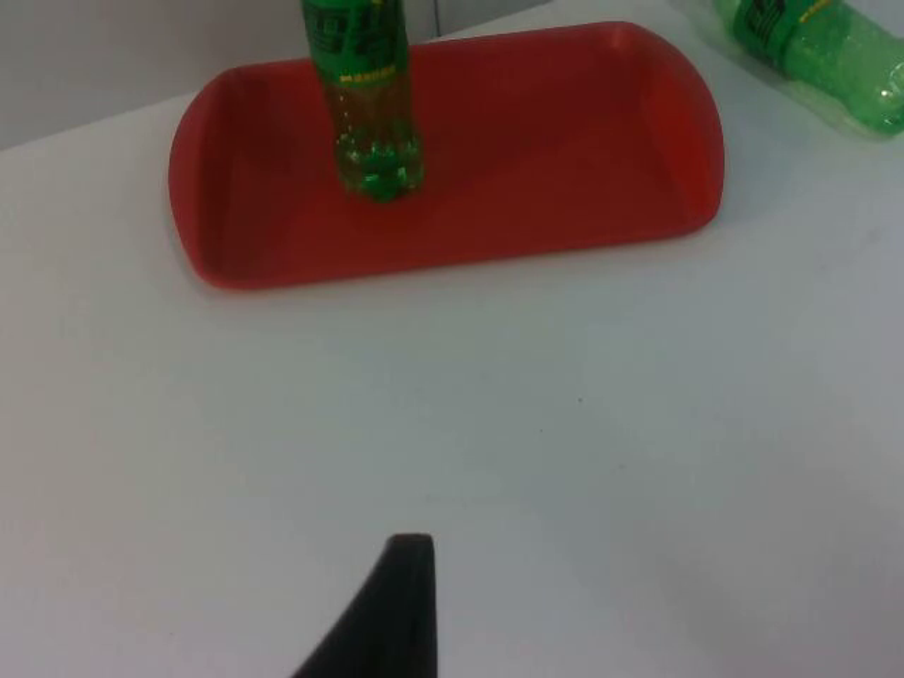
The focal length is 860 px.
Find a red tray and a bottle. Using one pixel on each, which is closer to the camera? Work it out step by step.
Red tray: at (572, 137), depth ≈ 64.9 cm
Bottle: at (356, 36), depth ≈ 51.2 cm
Compare the depths: 51.2 < 64.9
Answer: bottle
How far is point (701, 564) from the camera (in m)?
0.43
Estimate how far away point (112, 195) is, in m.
0.64
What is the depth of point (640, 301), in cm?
54.2
